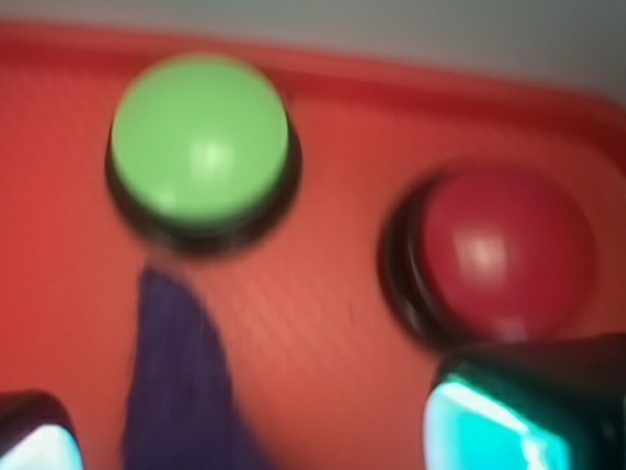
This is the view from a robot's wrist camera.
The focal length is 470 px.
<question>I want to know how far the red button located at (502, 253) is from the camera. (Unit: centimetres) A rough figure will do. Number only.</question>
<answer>18</answer>
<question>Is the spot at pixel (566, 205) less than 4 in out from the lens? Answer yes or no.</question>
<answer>No.</answer>
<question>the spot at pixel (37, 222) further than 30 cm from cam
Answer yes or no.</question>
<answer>No.</answer>
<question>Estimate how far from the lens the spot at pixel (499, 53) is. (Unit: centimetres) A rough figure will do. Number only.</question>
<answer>22</answer>
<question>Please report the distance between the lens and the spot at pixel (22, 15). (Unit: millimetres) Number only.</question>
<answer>216</answer>
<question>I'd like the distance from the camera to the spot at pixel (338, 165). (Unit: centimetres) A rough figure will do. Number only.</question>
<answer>22</answer>
